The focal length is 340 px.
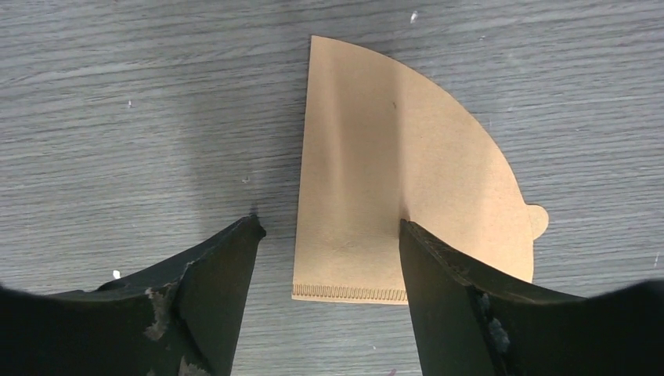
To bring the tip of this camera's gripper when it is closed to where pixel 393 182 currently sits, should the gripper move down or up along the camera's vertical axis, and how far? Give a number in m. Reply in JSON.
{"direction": "up", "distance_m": 0.020}

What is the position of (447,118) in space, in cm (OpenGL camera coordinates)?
(4.5, 2.8, -13.5)

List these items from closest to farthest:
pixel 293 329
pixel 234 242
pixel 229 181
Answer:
pixel 234 242
pixel 229 181
pixel 293 329

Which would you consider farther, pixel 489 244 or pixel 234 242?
pixel 489 244

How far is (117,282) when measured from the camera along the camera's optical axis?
0.259 ft

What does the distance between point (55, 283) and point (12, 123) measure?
0.08 metres

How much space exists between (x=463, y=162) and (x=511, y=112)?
0.087ft

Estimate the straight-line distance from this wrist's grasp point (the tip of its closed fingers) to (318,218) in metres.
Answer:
0.005

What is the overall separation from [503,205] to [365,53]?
88mm

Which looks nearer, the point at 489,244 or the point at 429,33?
the point at 429,33

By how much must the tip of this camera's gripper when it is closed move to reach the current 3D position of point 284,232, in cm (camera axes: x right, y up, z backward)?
(-1.9, -0.3, -0.4)

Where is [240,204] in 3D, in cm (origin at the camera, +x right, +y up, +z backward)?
(-4.1, -0.6, -14.8)

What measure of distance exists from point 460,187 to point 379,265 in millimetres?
51

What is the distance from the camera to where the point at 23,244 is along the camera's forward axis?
0.509ft

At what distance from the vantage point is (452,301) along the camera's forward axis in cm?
8.5

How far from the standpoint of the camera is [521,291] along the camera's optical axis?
73 mm

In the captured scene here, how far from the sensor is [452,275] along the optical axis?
0.284ft

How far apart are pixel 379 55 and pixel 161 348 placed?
11.4 cm

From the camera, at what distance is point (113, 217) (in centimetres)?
15.0

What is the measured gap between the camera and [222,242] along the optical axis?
110mm

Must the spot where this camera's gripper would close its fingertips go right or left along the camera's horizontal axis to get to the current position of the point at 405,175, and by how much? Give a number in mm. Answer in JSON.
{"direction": "right", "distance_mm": 33}

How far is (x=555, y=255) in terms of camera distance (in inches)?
6.26

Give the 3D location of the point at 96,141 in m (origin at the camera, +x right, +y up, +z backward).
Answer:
(-0.098, 0.020, -0.138)

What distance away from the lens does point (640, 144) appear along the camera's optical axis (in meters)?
0.14

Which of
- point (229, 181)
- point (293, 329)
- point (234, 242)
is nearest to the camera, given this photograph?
point (234, 242)

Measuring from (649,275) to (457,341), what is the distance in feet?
0.49
